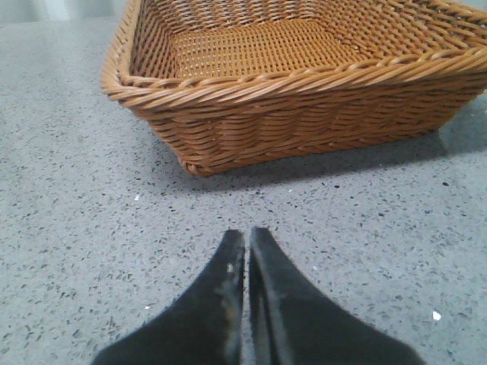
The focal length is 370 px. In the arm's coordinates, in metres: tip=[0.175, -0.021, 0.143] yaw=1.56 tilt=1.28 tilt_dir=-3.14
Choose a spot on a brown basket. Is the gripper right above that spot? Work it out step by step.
Brown basket: pixel (240, 83)
Spot straight below the gripper: (243, 336)
Offset right in the picture ~ 0.000 m
Offset up in the picture ~ 0.084 m
Picture right, in the arm's axes = (cos(yaw), sin(yaw)) = (cos(1.56), sin(1.56)) = (0.011, 1.000)
Picture up, in the arm's axes = (-sin(yaw), cos(yaw)) = (-1.000, 0.011)
Move = offset right * picture right + offset up * picture up = 0.000 * (0.011, 1.000) + 0.084 * (-1.000, 0.011) = (-0.084, 0.001) m
Target = tip + move = (0.175, -0.021) + (-0.084, 0.001) = (0.091, -0.020) m
Length of the move = sqrt((-0.084)**2 + 0.001**2) = 0.084 m
Lined up (within 0.02 m)? 0.084 >= 0.02, so no
